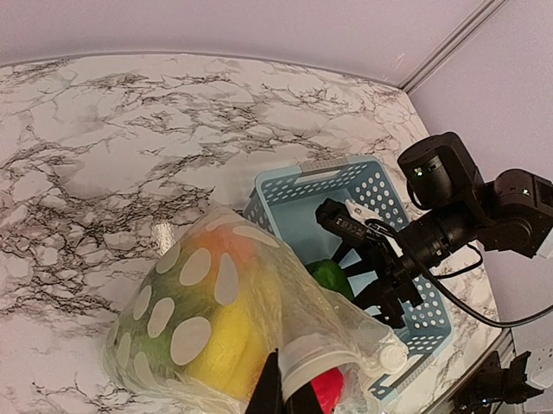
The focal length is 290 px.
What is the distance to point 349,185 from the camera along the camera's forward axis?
46.0 centimetres

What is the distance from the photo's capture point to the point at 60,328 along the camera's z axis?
23.4cm

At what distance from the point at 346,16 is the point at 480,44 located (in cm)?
38.0

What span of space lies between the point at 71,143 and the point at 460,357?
74.5cm

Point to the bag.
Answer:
[199,301]

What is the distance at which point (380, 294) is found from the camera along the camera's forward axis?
264 millimetres

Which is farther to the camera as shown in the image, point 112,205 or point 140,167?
point 140,167

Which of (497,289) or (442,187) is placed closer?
(442,187)

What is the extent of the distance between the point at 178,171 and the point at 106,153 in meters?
0.103

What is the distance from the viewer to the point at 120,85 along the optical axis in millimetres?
376

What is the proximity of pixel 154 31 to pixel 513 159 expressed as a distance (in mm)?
805

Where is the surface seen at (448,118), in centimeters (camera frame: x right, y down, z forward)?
(45.3, -25.6, 67.5)

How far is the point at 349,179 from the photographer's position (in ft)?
1.440

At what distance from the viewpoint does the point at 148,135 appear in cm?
36.5

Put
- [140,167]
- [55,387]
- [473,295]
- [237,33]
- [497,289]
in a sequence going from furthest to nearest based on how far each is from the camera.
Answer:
[497,289]
[473,295]
[237,33]
[140,167]
[55,387]

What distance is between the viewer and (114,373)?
0.772ft

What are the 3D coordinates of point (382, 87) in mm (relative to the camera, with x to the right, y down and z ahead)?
(263, -328, 685)

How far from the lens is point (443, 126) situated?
0.693 meters
